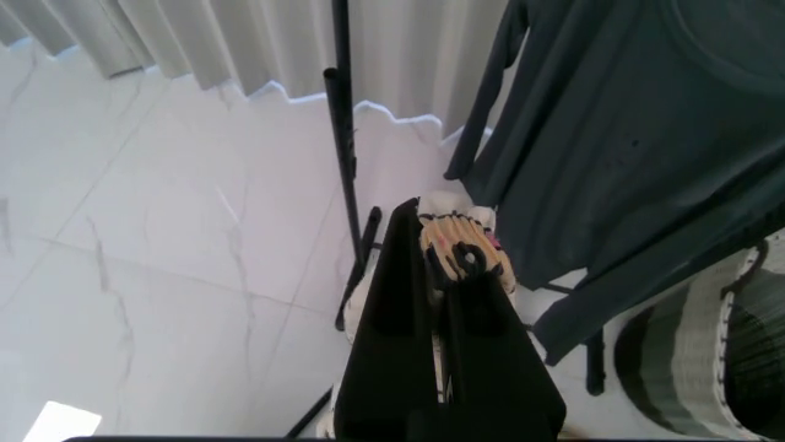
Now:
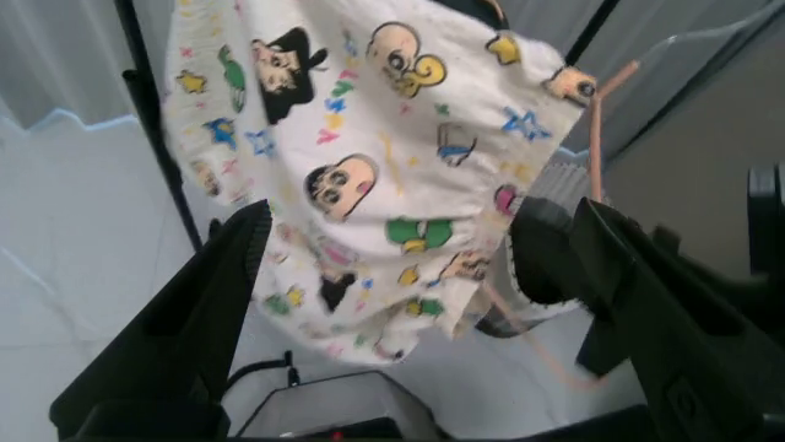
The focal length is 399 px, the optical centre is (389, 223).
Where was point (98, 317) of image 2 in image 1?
[265, 274]
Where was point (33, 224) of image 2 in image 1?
[235, 179]
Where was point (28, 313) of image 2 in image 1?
[218, 256]
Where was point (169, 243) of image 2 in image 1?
[334, 221]
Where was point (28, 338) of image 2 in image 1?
[214, 277]
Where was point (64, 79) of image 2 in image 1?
[281, 55]
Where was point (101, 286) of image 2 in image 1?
[272, 247]
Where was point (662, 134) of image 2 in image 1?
out of view
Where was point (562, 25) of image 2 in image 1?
out of view
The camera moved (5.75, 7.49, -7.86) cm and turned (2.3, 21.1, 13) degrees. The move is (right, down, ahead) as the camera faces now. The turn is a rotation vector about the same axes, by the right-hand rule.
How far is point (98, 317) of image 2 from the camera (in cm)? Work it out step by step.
Same point in image 1: (265, 274)
Lens distortion: small
With the camera's turn undone = (265, 274) rotated by (-2.3, -21.1, -13) degrees = (95, 355)
Parallax in y = 355 − 317 = 38 px
Pixels from centre = 355 − 223 = 132 px
Depth = (focal length × move down − pixels from centre × move ahead) ÷ parallax = (399 × 7.49 − 132 × (-7.86)) ÷ 38 = (2988.51 − (-1037.52)) ÷ 38 = 4026.03 ÷ 38 = 105.9 cm
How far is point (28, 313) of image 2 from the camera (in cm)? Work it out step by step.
Same point in image 1: (218, 256)
Lens distortion: small
With the camera's turn undone = (218, 256) rotated by (-2.3, -21.1, -13) degrees = (18, 352)
Parallax in y = 352 − 313 = 39 px
Pixels from centre = 352 − 223 = 129 px
Depth = (focal length × move down − pixels from centre × move ahead) ÷ parallax = (399 × 7.49 − 129 × (-7.86)) ÷ 39 = (2988.51 − (-1013.94)) ÷ 39 = 4002.45 ÷ 39 = 102.6 cm
